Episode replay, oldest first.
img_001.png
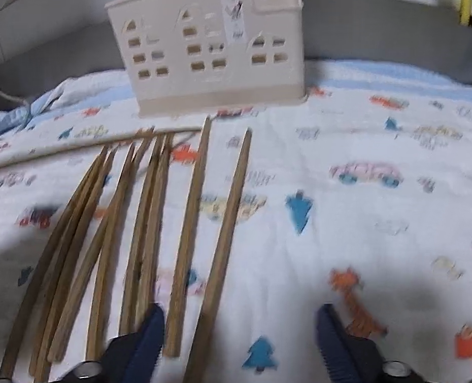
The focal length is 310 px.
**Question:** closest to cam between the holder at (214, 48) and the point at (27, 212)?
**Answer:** Looks like the point at (27, 212).

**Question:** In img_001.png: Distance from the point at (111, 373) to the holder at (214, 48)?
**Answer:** They're about 11.4 inches apart.

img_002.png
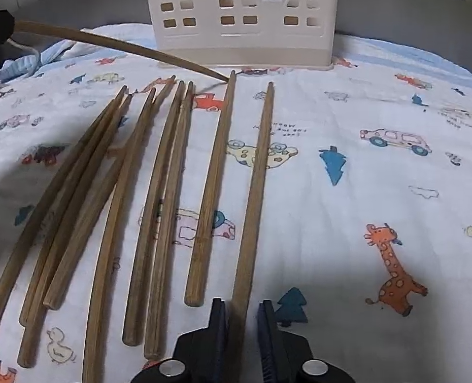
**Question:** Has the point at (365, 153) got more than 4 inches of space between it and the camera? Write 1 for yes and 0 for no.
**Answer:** 1

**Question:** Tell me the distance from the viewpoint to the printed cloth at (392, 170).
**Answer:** Estimated at 7.3 inches.

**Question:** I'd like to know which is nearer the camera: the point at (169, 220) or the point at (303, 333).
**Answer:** Closer: the point at (303, 333)

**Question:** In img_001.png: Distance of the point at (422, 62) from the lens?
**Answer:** The depth is 14.8 inches.

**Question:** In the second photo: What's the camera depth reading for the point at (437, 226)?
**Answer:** Depth: 5.9 inches.

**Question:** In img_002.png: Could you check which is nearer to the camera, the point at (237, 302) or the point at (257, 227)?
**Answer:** That's the point at (237, 302).

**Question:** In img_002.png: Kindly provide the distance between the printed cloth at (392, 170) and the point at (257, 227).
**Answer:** Looks like 4.0 inches.

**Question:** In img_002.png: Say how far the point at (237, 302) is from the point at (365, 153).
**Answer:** Around 5.3 inches.

